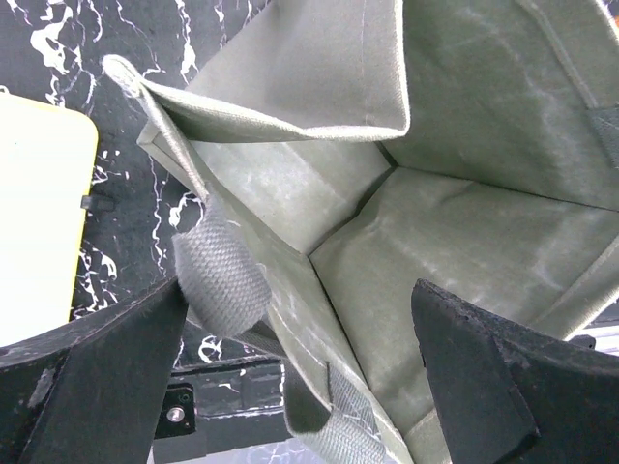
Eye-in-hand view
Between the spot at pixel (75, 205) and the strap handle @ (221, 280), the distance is 315 mm.
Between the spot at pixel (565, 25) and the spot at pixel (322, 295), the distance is 242 mm.
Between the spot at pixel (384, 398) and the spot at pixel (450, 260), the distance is 112 mm.
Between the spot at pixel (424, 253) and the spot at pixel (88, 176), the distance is 313 mm.
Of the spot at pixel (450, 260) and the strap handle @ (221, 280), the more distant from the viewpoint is the spot at pixel (450, 260).
